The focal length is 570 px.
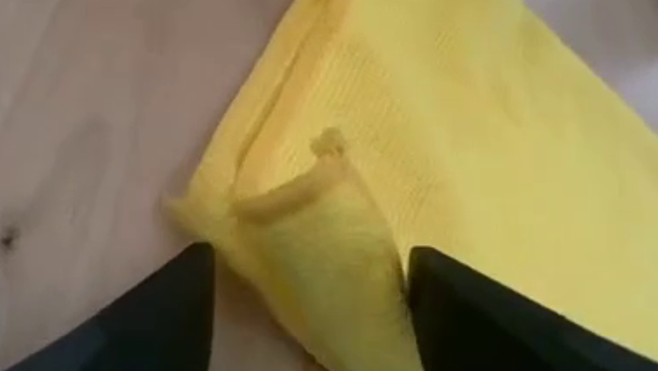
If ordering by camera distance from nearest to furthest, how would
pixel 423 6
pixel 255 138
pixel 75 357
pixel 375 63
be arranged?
pixel 75 357, pixel 255 138, pixel 375 63, pixel 423 6

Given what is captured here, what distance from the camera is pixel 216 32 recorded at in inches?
4.69

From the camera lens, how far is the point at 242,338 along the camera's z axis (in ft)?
0.322

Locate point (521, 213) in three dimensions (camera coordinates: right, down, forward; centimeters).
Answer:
(5.1, 0.7, 15.8)

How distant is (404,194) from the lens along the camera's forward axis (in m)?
0.132

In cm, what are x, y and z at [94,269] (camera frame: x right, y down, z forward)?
(-3.7, 1.3, 8.7)

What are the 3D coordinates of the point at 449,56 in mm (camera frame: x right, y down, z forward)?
(32, -35, 157)

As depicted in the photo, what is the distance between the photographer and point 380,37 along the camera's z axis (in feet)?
0.458

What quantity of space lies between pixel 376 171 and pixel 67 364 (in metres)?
0.083

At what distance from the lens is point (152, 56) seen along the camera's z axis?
0.106 meters

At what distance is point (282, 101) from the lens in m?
0.118

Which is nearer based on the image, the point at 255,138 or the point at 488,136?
the point at 255,138

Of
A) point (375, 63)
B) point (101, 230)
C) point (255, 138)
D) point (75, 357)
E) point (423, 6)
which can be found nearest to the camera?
point (75, 357)

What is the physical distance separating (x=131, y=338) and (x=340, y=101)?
0.244 ft

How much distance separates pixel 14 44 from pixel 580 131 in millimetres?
172

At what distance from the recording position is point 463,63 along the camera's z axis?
6.32 inches

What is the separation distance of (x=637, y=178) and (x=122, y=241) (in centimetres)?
19.1

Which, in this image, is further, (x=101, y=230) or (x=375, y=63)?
(x=375, y=63)

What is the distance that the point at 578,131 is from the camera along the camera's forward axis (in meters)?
0.195

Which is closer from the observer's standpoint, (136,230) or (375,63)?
(136,230)

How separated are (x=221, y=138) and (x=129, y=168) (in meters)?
0.020

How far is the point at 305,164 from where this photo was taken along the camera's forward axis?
11.5cm

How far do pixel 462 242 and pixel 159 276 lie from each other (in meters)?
0.078
